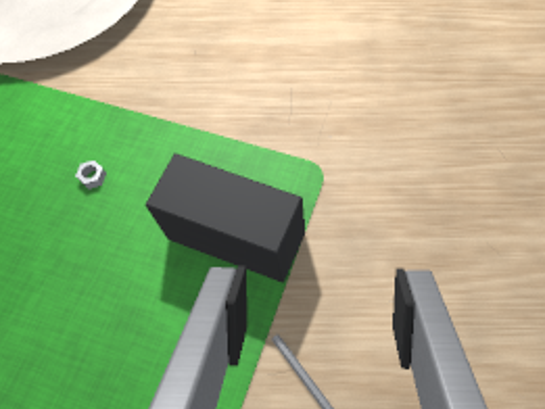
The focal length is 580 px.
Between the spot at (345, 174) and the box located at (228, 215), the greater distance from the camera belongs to the spot at (345, 174).
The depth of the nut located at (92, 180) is 40 cm.
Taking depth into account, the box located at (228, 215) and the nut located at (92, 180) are 12 cm apart.
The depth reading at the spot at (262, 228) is 33 cm.
